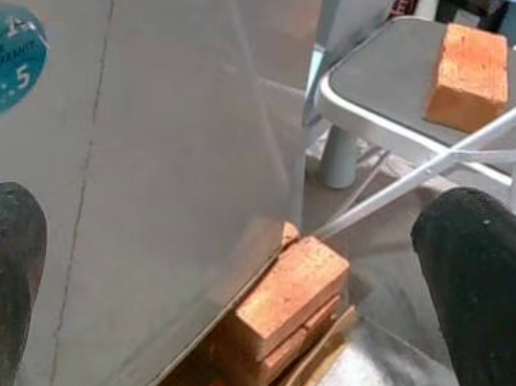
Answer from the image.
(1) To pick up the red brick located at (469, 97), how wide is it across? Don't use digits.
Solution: nine centimetres
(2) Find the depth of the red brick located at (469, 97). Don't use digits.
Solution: seventy-seven centimetres
